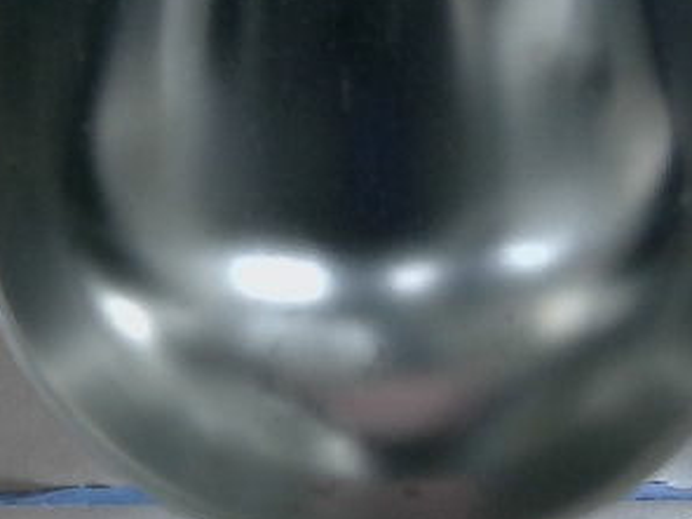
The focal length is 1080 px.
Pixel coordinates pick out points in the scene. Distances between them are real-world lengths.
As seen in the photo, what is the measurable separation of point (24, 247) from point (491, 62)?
0.049 metres

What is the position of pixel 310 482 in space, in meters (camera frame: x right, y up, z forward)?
(-0.003, -0.021, 0.102)

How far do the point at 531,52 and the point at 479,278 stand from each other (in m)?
0.020

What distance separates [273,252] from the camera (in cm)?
9.7

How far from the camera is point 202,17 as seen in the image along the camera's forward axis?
9.4cm

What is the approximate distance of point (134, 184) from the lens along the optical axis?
3.90 inches

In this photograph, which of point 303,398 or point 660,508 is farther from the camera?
point 660,508

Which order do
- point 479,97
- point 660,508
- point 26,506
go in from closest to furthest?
point 479,97 < point 26,506 < point 660,508

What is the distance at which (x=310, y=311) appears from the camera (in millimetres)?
98

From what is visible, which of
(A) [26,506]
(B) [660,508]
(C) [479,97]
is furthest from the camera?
(B) [660,508]

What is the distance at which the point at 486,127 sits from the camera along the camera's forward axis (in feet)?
0.312

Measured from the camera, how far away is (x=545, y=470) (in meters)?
0.104

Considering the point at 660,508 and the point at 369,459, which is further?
the point at 660,508

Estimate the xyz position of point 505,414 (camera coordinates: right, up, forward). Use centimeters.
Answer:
(1.4, -1.4, 10.1)

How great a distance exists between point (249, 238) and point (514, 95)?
2.7 cm

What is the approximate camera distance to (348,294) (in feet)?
0.319

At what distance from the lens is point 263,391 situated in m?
0.100

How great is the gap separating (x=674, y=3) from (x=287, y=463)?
0.055 metres

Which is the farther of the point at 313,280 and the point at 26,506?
the point at 26,506

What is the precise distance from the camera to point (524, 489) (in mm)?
104

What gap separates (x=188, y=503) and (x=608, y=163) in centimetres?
5.2

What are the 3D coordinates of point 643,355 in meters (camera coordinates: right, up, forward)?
(0.028, -0.009, 0.105)

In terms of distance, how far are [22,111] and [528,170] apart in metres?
0.049
